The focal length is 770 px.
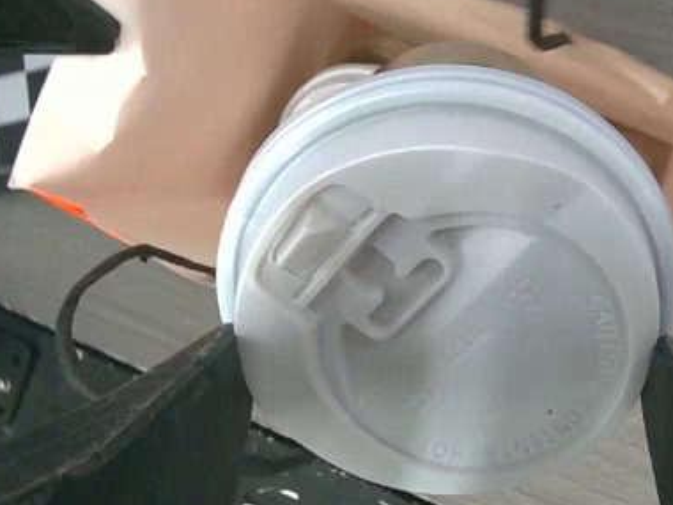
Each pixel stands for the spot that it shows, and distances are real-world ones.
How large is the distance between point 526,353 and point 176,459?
2.53 inches

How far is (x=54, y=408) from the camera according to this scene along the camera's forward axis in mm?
622

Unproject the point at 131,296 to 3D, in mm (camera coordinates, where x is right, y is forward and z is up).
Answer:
(-149, 604, -33)

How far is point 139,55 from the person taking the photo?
27.9 cm

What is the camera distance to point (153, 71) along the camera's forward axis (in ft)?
0.94

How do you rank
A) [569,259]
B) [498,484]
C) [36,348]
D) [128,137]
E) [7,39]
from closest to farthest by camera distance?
[569,259] < [498,484] < [7,39] < [128,137] < [36,348]

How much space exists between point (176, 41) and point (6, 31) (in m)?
0.05

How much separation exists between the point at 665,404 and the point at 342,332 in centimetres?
5.7

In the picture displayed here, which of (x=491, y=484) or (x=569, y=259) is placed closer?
(x=569, y=259)

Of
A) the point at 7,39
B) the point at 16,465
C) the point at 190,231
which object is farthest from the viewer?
the point at 190,231

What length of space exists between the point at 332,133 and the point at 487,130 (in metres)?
0.03

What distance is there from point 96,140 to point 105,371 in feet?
1.19

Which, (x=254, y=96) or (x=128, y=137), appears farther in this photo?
(x=254, y=96)

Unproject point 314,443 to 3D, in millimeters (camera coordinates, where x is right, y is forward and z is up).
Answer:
(-4, 155, -38)

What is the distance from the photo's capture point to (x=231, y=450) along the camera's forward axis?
0.435ft

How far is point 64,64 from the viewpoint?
28.2 centimetres

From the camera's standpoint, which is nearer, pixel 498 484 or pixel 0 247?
pixel 498 484

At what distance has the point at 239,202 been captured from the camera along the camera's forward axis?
5.44 inches

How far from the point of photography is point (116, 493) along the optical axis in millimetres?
91

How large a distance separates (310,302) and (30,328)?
0.55 meters

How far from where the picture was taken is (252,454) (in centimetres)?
56.1

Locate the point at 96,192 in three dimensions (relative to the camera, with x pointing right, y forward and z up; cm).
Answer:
(-8.5, 29.4, 2.2)

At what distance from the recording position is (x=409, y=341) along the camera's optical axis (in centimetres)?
14.0
